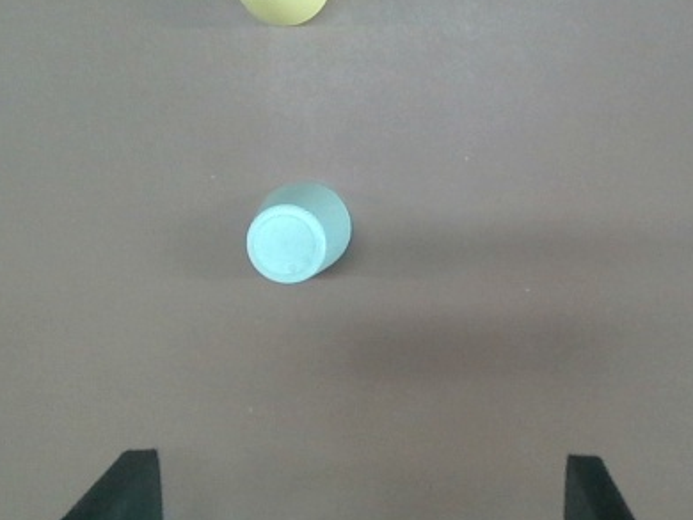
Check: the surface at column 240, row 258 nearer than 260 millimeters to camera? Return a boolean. False
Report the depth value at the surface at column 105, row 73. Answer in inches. Roughly 22.2 inches.
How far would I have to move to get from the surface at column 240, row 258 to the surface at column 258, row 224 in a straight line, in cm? They're about 9.9 centimeters apart.
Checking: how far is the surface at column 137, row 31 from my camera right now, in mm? Close to 553 millimeters.
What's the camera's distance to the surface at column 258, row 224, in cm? I'd estimate 48.9 centimeters.
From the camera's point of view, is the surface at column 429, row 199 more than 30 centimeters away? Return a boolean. True
